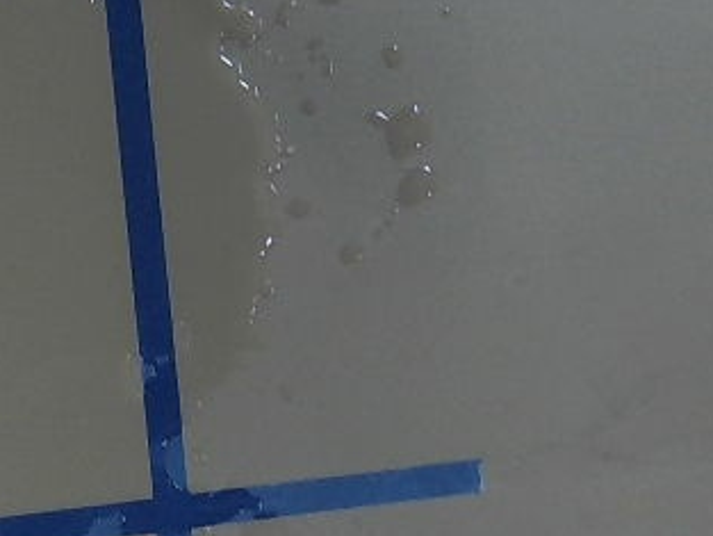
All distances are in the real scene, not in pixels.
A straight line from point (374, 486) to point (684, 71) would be 160 mm long.
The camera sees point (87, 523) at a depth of 307 mm.
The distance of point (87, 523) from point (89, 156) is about 108 mm.
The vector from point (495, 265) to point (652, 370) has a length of 59 mm.
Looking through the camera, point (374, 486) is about 322 mm away.
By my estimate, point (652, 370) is 337 mm from the camera.
